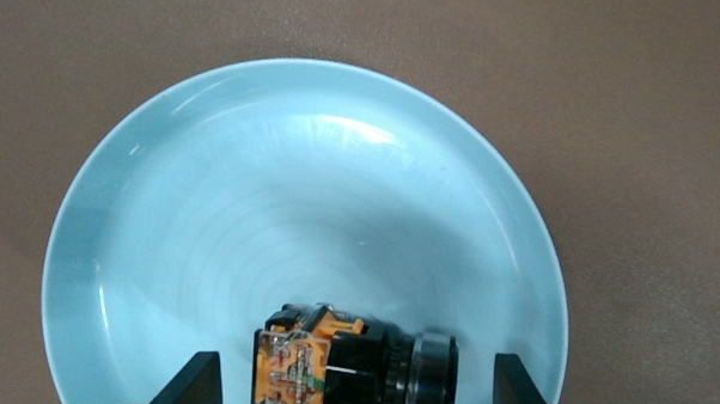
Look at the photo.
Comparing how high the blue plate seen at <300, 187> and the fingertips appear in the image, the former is higher.
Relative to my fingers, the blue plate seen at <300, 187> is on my left.
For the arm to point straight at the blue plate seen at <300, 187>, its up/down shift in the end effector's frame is 6.8 cm up.
